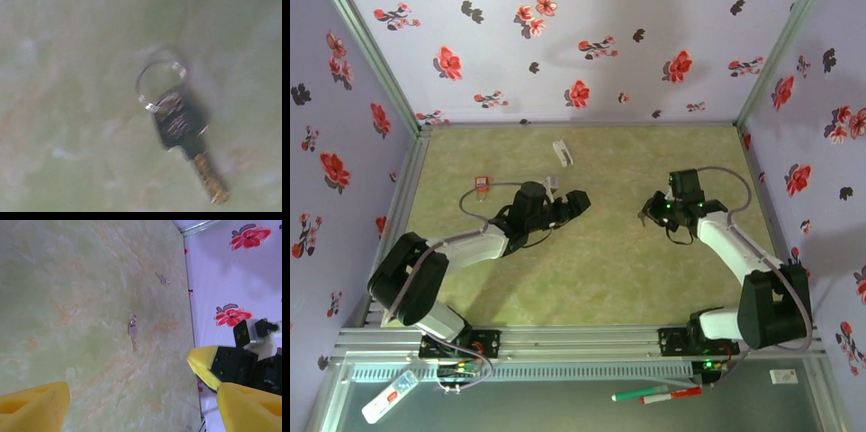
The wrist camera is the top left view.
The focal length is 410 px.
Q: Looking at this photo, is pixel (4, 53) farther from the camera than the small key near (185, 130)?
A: Yep
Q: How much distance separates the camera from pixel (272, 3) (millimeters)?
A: I'd say 175 mm.
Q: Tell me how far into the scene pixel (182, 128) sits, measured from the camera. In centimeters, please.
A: Close to 18.7 cm.
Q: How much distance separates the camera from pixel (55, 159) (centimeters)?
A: Close to 21.6 cm.
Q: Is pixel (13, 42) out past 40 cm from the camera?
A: Nope
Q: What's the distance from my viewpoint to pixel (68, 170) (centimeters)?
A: Pixel (68, 170) sits about 21.3 cm away.
